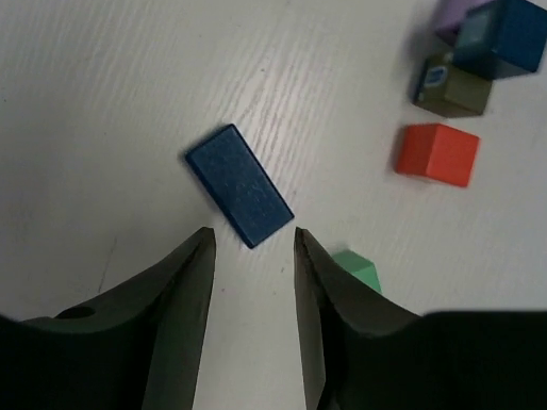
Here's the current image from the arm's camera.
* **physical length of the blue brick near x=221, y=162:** 5.9 cm
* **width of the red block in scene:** 4.0 cm
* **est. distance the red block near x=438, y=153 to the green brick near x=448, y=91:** 3.4 cm
